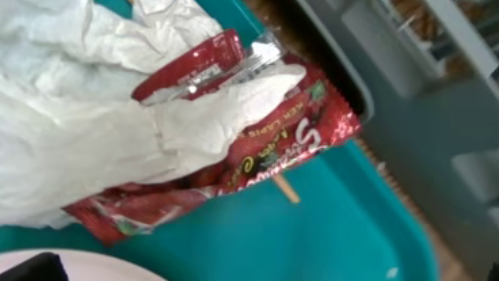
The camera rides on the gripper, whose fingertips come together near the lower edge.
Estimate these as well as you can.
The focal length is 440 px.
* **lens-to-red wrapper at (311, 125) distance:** 18.2 centimeters
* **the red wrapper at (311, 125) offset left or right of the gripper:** right by 1.4 centimeters
